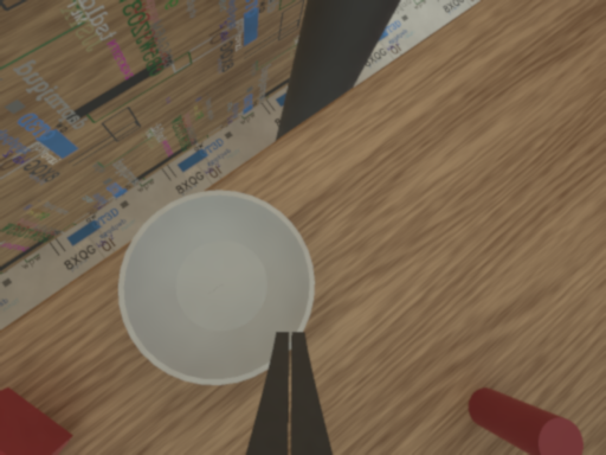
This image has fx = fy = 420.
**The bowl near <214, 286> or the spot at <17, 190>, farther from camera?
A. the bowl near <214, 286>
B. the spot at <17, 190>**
B

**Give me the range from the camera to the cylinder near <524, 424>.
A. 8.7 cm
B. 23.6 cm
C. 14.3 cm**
B

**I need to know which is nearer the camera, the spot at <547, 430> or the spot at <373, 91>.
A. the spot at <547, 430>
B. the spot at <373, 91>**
A

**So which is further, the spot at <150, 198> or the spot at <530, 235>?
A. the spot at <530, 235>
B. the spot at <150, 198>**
B

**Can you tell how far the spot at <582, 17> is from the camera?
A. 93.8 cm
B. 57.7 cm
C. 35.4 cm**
C

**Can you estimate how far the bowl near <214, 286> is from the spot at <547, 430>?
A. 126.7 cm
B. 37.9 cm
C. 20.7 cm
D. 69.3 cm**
C

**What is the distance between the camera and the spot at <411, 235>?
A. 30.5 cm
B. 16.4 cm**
A

